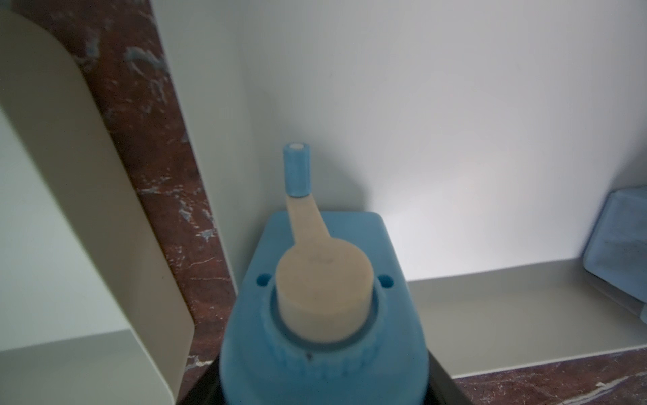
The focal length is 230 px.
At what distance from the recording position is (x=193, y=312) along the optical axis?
0.143m

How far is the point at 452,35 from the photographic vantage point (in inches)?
3.82

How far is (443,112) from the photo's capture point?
10.9cm

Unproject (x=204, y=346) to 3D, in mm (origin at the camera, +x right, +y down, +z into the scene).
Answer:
(-81, 92, 155)

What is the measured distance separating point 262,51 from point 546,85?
0.133 m

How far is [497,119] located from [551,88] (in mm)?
27

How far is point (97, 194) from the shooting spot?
0.087 meters

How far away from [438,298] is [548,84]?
12.2 centimetres

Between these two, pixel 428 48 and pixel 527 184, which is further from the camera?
pixel 527 184

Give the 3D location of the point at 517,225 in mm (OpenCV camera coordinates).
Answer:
(118, 13, 137)

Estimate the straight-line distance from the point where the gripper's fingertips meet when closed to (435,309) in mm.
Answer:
87

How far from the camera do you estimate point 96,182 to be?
88mm

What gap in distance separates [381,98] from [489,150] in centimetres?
6.4

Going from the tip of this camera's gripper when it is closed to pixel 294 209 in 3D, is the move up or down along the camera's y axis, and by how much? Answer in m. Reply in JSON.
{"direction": "up", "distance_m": 0.048}

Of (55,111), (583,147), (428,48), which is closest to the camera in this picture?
(55,111)

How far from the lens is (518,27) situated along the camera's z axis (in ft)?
0.321

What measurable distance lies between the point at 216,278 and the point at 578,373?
32.5 cm

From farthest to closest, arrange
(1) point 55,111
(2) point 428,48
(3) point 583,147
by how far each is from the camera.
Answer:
(3) point 583,147
(2) point 428,48
(1) point 55,111

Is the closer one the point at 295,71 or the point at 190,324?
the point at 295,71

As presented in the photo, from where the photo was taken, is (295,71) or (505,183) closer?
(295,71)

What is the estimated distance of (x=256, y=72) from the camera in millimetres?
97

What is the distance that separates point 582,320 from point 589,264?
0.034m

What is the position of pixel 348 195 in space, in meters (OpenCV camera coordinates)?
(0.013, -0.003, 0.121)

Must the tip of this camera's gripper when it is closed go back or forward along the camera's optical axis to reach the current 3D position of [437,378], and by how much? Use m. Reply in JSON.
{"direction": "back", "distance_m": 0.037}

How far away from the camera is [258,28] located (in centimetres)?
9.1

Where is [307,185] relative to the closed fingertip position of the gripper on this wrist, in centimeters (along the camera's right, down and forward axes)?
(-0.7, -5.7, 0.1)

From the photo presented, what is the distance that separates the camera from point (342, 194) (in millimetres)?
121
